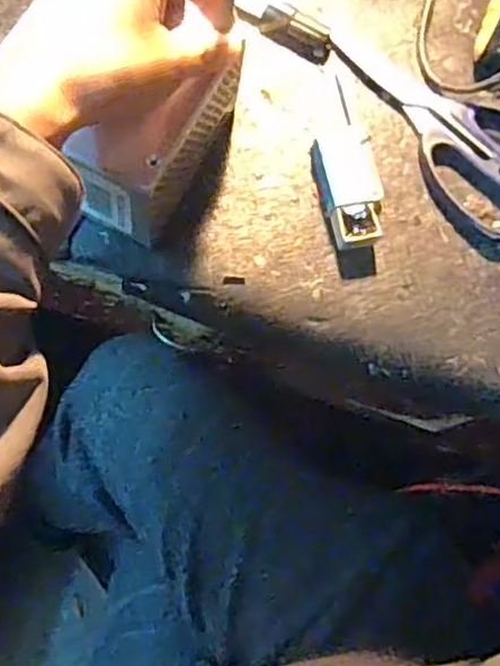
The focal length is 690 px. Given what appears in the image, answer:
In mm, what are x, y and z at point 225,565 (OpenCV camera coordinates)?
(-20, 160, 524)

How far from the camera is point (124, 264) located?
397 millimetres

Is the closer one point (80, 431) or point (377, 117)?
point (377, 117)

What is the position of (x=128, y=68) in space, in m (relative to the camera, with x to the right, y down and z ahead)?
(-0.046, -0.103, 0.252)

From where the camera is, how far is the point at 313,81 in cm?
42.3

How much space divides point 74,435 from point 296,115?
292 mm

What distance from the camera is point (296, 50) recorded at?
426 mm

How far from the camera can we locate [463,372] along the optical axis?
1.278 feet

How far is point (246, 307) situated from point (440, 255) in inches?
4.43

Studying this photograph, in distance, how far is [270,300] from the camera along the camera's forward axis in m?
0.39

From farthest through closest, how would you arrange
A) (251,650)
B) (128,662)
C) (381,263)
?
(128,662) → (251,650) → (381,263)

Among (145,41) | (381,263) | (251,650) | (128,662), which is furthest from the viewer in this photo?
(128,662)

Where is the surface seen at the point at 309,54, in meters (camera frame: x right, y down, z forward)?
(0.039, -0.178, 0.426)

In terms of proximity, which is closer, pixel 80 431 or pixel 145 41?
pixel 145 41

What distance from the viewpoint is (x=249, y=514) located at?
0.53m

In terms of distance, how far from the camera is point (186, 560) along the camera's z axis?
1.733 feet

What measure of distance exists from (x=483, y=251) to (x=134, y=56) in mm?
237

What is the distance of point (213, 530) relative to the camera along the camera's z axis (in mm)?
526

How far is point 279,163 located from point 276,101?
43 mm

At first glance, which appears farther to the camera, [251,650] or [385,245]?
[251,650]

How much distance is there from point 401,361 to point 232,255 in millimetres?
106

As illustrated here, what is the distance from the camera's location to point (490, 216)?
0.41 m

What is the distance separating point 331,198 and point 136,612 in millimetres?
413
